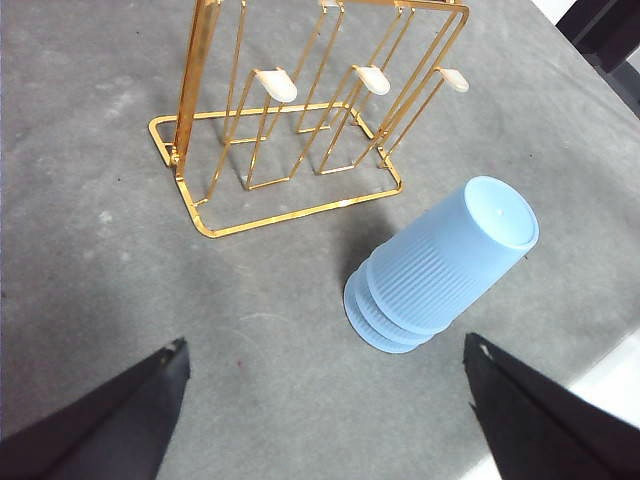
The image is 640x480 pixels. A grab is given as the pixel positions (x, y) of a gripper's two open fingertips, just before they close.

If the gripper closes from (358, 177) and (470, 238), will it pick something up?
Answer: No

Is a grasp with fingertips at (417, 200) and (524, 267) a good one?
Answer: Yes

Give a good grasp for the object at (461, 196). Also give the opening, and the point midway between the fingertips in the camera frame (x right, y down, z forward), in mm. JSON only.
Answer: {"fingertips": [[421, 196], [509, 294]], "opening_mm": 85, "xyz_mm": [90, 2, 301]}

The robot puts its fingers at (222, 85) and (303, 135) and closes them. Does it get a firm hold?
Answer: Yes

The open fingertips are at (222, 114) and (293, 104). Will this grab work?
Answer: Yes

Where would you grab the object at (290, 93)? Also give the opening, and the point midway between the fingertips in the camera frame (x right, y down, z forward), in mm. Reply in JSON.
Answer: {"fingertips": [[223, 111], [291, 104]], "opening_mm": 52, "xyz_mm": [-46, -90, 306]}

